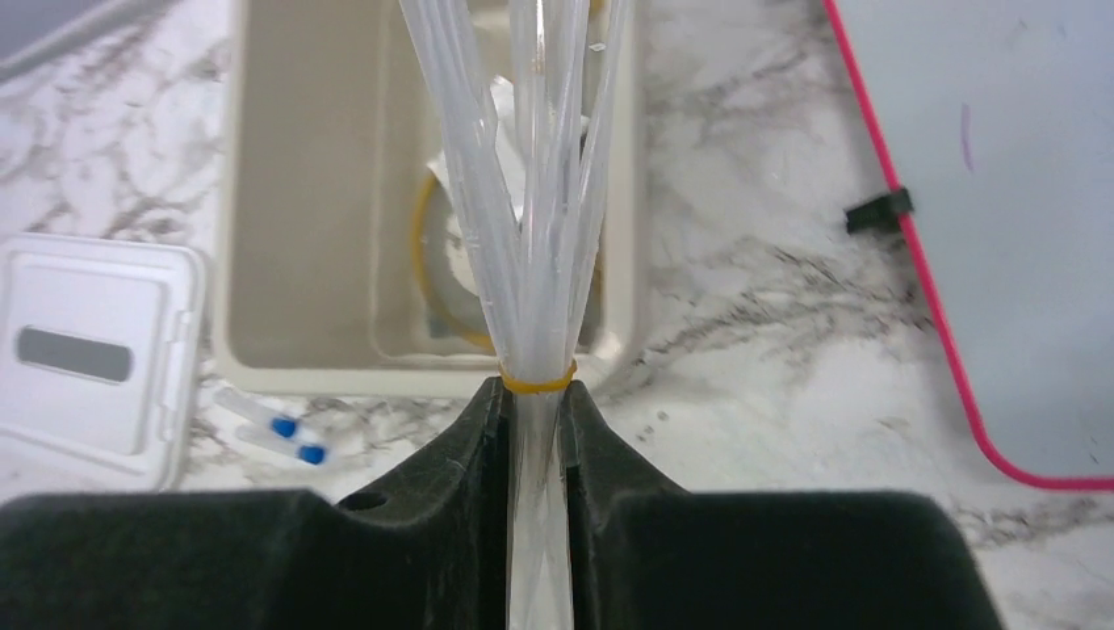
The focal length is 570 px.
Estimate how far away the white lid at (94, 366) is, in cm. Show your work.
Actual size ~ 21.2 cm
Edges: (86, 476), (104, 240)
Apparent size = sqrt((104 - 86)**2 + (476 - 240)**2) = 237 px
Distance from the camera = focal length * actual size / apparent size = 570 * 21.2 / 237 = 51.0 cm
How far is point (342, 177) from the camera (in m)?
0.349
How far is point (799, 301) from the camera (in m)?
0.323
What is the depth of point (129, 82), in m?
0.548
